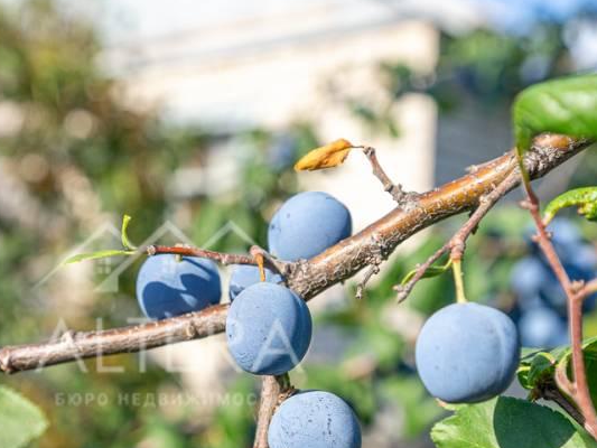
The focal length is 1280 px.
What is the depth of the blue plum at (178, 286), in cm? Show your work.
Edges: (135, 286), (221, 286)
Physical size ≈ 2.1 cm
Apparent size = 221 - 135 = 86 px
Distance = focal length · physical size / apparent size = 1280 · 2.1 / 86 = 31.3 cm
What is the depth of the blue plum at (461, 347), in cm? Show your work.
Edges: (414, 353), (520, 353)
Physical size ≈ 2.2 cm
Apparent size = 520 - 414 = 106 px
Distance = focal length · physical size / apparent size = 1280 · 2.2 / 106 = 26.6 cm
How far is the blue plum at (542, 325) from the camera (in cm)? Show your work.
Edges: (518, 327), (567, 327)
Physical size ≈ 1.9 cm
Apparent size = 567 - 518 = 49 px
Distance = focal length · physical size / apparent size = 1280 · 1.9 / 49 = 49.6 cm
